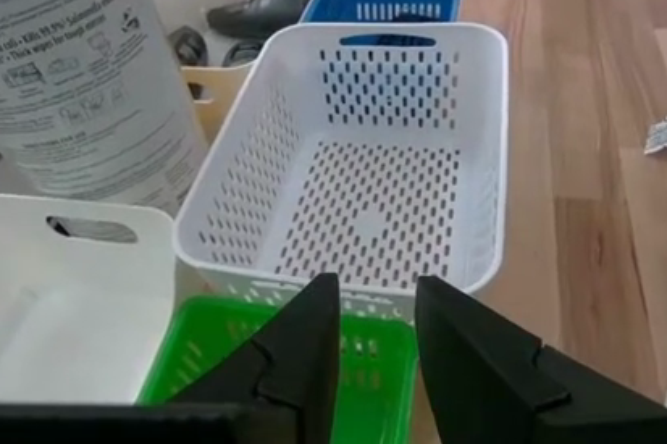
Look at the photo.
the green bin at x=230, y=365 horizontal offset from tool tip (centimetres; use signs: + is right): -2.3
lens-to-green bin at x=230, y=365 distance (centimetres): 6.8
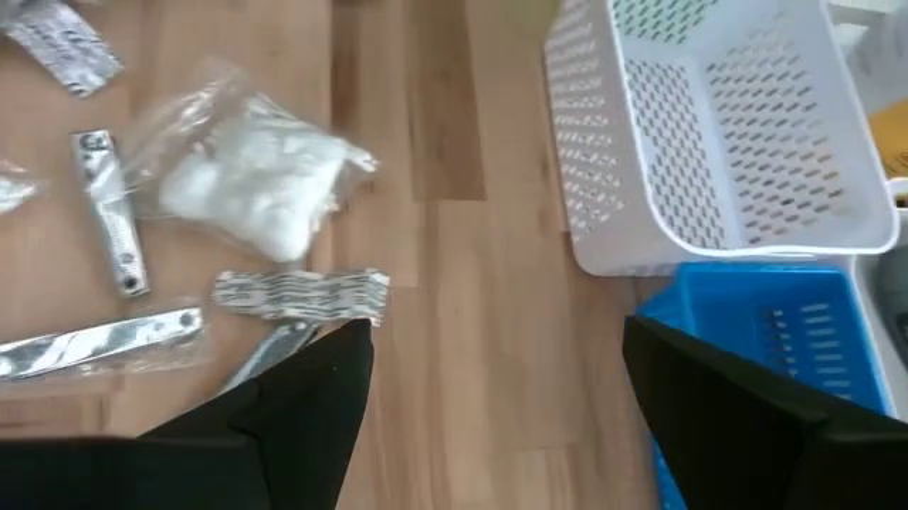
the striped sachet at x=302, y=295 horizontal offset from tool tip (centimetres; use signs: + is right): -8.6
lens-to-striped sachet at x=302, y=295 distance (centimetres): 21.7
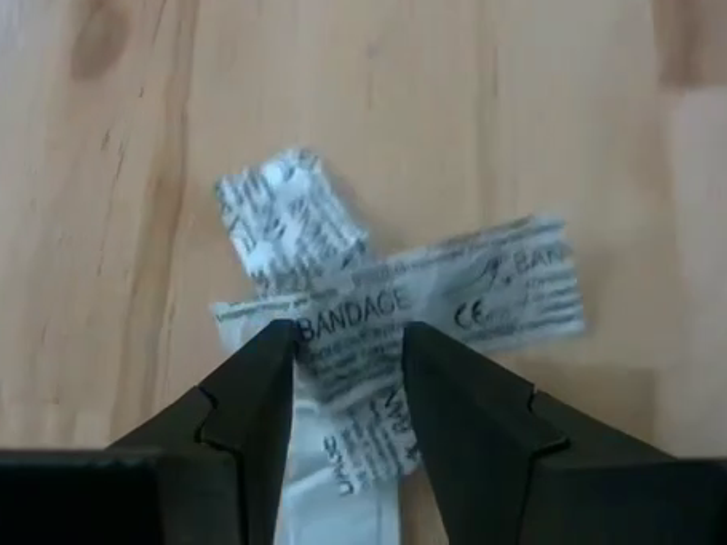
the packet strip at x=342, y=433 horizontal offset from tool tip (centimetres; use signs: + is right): -0.1
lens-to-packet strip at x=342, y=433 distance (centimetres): 10.9
